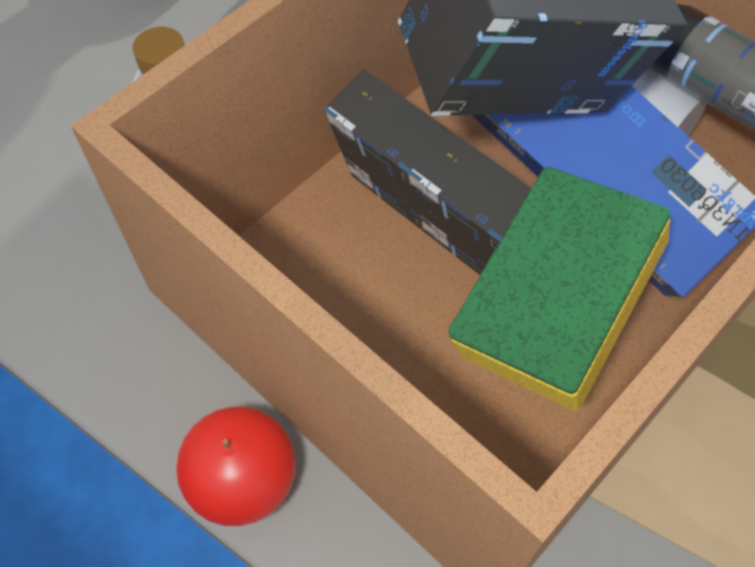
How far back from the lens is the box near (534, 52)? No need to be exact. about 427 mm
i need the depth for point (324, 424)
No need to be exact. about 471 mm
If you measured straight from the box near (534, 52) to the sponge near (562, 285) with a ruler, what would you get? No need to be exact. about 116 mm
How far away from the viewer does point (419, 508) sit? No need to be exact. about 441 mm
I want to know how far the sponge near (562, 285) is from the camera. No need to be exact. about 434 mm
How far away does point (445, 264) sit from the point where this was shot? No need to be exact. about 588 mm
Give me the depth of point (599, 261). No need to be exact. about 435 mm
